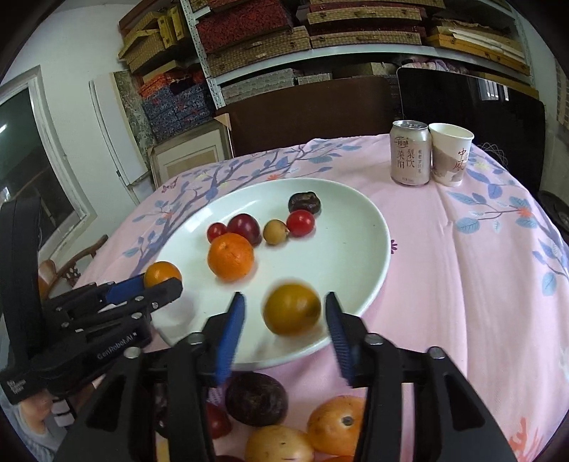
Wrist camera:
further back: the paper cup at (450, 155) or the blurred yellow-orange fruit at (292, 309)	the paper cup
further back: the drink can at (409, 158) or point (243, 367)	the drink can at (409, 158)
further back: point (383, 79) or point (187, 160)	point (187, 160)
further back: point (301, 242) or point (113, 143)	point (113, 143)
point (291, 64) depth (from camera)	85 centimetres
point (227, 108) distance from viewpoint	97 centimetres
Distance (the paper cup at (450, 155), the drink can at (409, 158))	6 centimetres
